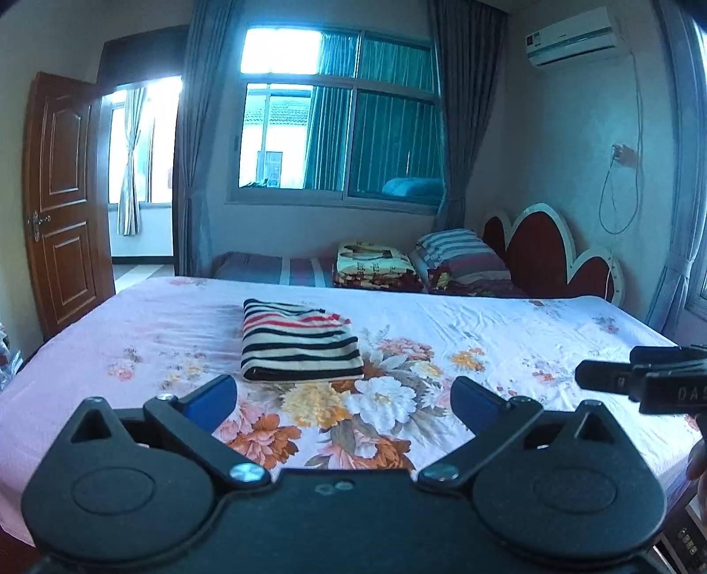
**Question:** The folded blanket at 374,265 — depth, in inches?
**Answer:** 74.7 inches

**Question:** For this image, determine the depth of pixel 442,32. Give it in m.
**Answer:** 1.859 meters

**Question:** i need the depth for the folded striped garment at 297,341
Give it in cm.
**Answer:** 60.9 centimeters

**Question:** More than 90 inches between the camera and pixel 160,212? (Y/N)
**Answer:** Y

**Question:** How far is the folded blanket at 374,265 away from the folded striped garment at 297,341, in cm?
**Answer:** 134.3 centimeters

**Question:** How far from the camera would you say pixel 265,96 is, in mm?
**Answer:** 2127 millimeters

